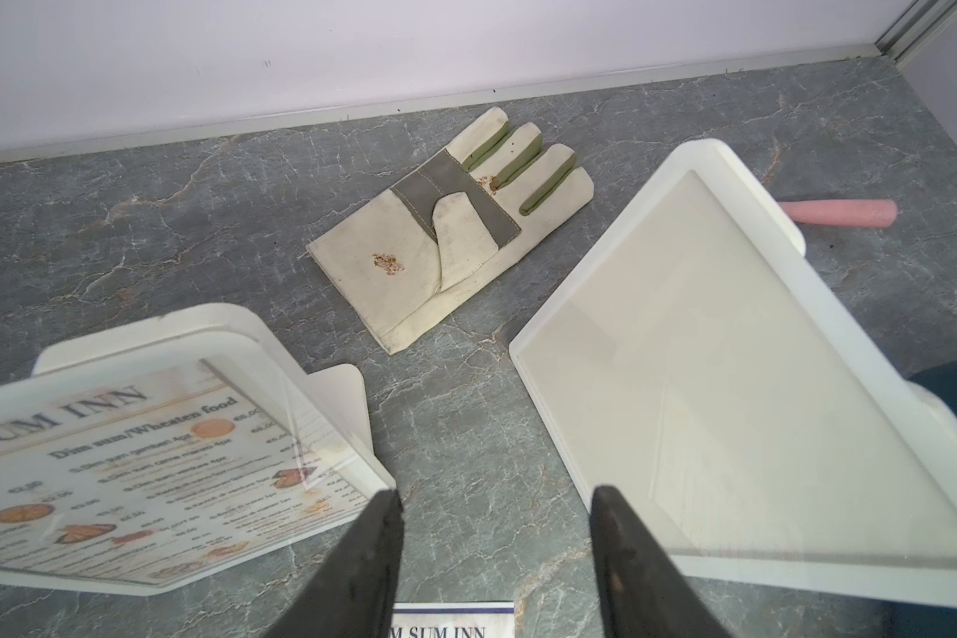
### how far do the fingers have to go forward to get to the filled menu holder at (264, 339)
4.8 cm.

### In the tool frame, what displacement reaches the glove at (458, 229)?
Left 2.8 cm, down 3.1 cm and forward 29.3 cm.

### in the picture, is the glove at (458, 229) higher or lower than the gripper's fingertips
Higher.

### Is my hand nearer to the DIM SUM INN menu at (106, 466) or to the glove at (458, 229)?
The DIM SUM INN menu.

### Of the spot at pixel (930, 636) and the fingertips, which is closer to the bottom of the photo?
The spot at pixel (930, 636).

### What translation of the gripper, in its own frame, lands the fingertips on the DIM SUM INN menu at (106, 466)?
Left 14.4 cm, down 3.3 cm and forward 4.1 cm.

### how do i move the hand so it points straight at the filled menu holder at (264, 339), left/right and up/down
Left 7.5 cm and up 1.5 cm.

